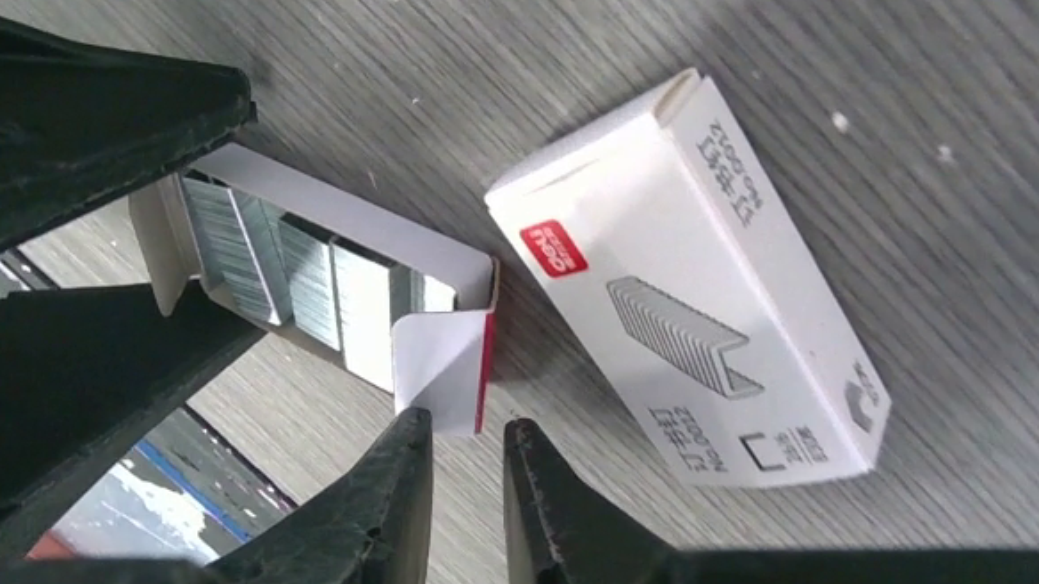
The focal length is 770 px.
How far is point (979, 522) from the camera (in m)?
0.117
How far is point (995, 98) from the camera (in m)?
0.079
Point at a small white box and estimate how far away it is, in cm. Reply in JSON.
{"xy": [637, 212], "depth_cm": 9.2}
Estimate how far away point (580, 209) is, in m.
0.096
